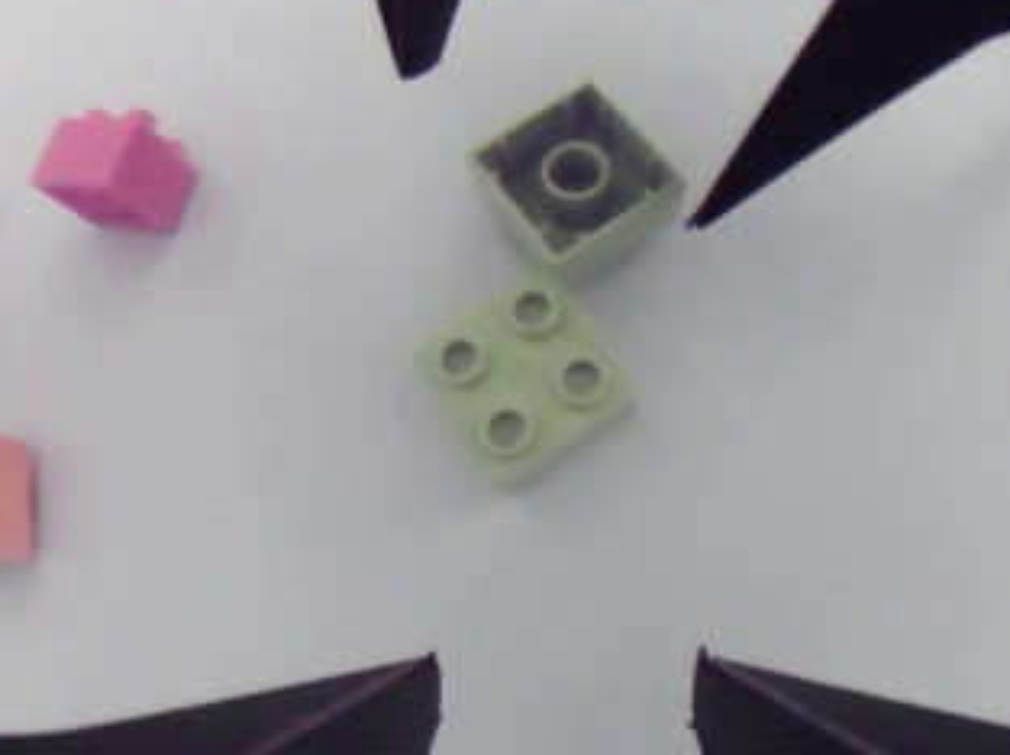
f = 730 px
If the image were rotated 180 degrees, which side would the pink brick at pixel (117, 169) be on, left or right?
right

If the gripper were directly over the green brick at pixel (517, 369) but should be over the pink brick at pixel (117, 169), which way should it shift to correct the error, left or right?
left

